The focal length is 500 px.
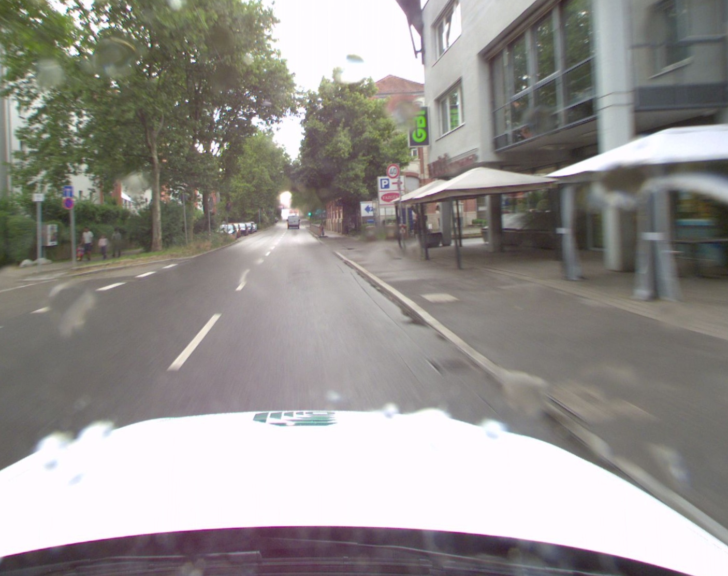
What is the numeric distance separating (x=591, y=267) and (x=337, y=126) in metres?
32.3

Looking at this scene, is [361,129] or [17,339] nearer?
[17,339]

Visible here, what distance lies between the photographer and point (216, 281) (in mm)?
12657

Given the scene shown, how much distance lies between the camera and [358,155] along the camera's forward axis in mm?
39615

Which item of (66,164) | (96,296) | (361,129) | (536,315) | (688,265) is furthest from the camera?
(361,129)

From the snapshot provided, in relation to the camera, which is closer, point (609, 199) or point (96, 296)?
point (96, 296)

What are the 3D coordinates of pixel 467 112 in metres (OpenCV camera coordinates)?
(3.57, -6.18, 17.98)

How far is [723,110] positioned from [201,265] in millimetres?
15014

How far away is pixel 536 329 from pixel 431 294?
2959mm

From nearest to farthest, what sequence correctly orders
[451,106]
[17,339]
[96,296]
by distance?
[17,339] → [96,296] → [451,106]

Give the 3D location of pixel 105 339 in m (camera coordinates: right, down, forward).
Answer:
(-3.39, 0.68, 6.26)

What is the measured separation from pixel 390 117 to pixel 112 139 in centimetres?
2313

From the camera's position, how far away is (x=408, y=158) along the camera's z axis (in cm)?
3810

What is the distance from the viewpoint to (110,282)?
41.1 feet

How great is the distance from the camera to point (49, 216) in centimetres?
2450

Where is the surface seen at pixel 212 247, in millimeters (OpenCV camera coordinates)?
(-8895, -2283, 28170)

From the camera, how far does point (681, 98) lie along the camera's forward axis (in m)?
12.6

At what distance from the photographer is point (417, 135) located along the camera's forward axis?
74.0 ft

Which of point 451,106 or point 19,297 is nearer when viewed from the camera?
point 19,297

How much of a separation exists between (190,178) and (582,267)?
73.4 ft

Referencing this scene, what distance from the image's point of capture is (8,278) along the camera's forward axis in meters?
15.6

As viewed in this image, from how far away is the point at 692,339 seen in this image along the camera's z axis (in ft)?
20.8

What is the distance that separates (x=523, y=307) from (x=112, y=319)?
6440mm
